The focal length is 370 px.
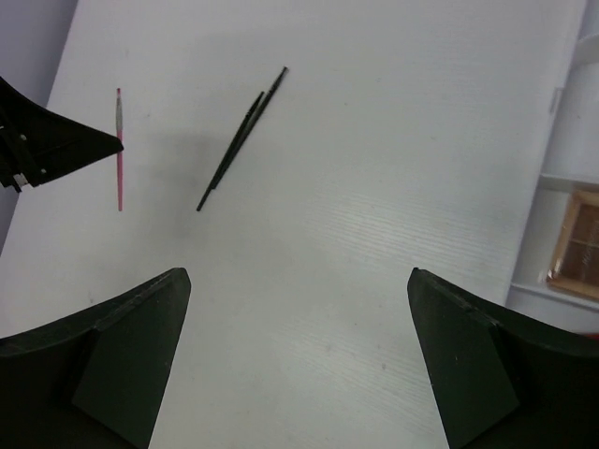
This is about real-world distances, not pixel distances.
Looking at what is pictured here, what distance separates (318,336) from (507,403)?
282mm

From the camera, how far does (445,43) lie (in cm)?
33.7

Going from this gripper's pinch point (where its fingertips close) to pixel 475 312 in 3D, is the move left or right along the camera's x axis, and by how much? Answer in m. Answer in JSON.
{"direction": "right", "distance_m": 0.046}

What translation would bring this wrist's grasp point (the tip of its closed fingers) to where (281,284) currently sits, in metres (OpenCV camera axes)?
(-0.015, 0.042, 0.227)

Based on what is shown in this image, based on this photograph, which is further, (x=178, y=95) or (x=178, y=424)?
(x=178, y=95)

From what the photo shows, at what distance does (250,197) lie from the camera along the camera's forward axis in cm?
41.3

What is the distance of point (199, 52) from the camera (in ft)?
1.609

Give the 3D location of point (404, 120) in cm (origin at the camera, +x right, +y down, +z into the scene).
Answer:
(10.2, -9.6, 34.4)

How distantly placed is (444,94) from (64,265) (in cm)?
56.9

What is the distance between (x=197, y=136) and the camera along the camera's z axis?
1.533 feet

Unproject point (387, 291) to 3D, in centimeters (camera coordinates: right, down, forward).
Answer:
(8.0, 6.0, 32.6)

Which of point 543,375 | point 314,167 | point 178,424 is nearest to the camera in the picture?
point 543,375

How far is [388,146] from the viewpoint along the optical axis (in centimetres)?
34.7

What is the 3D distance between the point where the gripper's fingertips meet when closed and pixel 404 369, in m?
0.210

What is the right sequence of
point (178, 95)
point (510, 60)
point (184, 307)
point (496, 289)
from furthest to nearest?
point (178, 95) > point (510, 60) > point (496, 289) > point (184, 307)

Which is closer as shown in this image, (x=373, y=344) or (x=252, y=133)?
(x=373, y=344)

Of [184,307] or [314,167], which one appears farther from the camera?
[314,167]

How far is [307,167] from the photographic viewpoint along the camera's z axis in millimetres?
384

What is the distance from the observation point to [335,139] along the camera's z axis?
0.375 m

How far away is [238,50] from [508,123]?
323mm

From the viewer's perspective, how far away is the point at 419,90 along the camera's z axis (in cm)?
34.2

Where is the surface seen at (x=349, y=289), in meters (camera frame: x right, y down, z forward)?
(0.050, 0.062, 0.342)

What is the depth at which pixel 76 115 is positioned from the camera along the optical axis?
61.0 centimetres

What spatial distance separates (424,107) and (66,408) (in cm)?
34.2

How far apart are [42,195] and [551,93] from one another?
0.718 metres

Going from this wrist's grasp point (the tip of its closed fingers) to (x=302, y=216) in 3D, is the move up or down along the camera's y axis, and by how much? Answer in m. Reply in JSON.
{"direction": "up", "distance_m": 0.027}

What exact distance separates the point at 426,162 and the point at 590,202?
12.3cm
